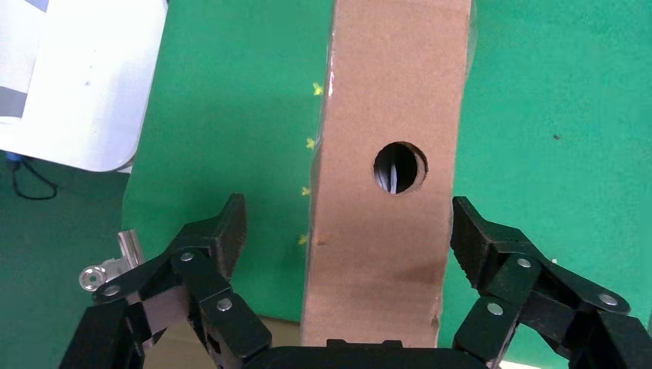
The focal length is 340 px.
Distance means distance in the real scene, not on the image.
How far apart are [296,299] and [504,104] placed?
312mm

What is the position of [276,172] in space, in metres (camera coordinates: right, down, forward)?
(-0.057, -0.017, 0.370)

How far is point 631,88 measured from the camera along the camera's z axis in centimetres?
36.7

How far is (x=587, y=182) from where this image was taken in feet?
1.191

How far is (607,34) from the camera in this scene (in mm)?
366

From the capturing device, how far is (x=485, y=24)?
37.0cm

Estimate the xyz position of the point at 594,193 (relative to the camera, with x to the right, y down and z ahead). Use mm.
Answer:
(291, 6, 363)

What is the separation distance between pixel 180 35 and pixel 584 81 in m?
0.454

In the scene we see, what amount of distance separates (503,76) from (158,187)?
0.406 meters

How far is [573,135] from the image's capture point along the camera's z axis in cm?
36.5

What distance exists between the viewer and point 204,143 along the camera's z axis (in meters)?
0.375

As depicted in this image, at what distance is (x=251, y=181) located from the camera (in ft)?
1.217

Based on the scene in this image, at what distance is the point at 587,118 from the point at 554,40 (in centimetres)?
9.4

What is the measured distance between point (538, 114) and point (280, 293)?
343 millimetres

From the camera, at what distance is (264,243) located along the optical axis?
36.5 cm

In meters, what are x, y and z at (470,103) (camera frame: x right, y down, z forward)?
(0.157, -0.094, 0.369)

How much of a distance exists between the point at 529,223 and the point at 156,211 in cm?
41.3

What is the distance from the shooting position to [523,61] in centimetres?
36.8
